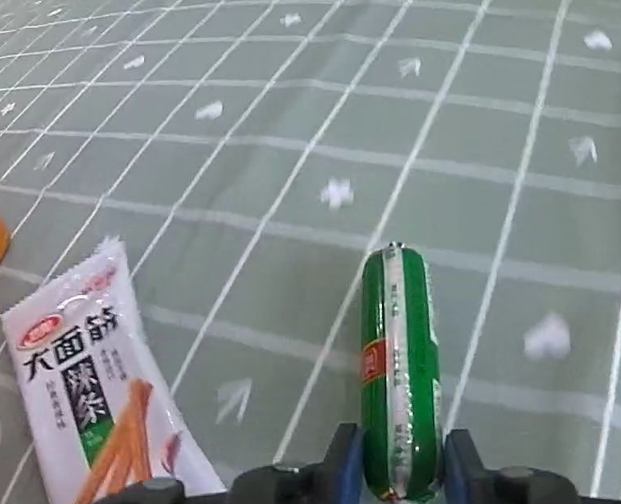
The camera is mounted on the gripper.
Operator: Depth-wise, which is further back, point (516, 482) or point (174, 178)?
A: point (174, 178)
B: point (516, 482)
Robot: A
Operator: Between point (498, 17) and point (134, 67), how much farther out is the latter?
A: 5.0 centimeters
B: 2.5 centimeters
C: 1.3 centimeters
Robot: A
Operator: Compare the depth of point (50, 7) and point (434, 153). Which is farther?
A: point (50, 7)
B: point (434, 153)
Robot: A
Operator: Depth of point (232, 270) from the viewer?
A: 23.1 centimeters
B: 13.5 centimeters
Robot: A
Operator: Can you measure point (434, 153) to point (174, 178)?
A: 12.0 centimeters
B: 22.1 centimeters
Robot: A
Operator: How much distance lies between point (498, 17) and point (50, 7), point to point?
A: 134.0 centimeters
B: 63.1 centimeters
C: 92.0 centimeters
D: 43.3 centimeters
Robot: D
